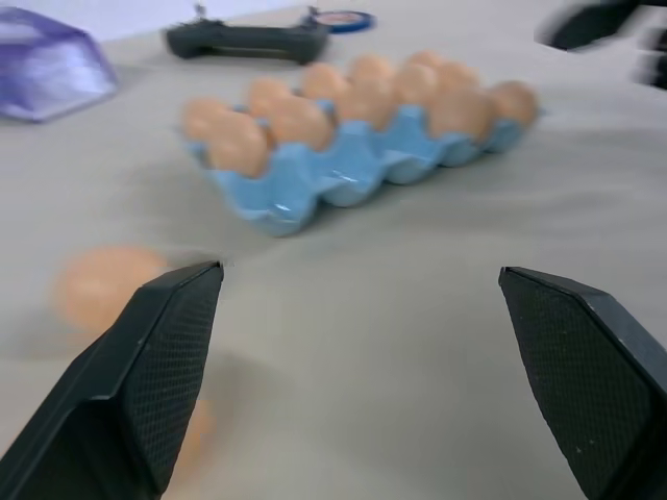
(1) how far away is the point at [303, 236] from the point at [182, 394]
Report lengths in centimeters. No need to be exact. Number only.
Solution: 17
(2) If I drew a straight line from the point at [408, 178] to the point at [136, 475], how long would it be (centimeters)? No need to be exact. Number only.
Solution: 24
(3) the depth at the point at [182, 394] (centimeters)? No need to be exact. Number only.
Solution: 8
(4) Give me the depth of the point at [408, 178]. Report lengths in centimeters. No need to be exact. Number only.
Solution: 27
(5) What is the distance between the camera and the point at [199, 295] (centimeters)? No need to be exact. Number only.
Solution: 9
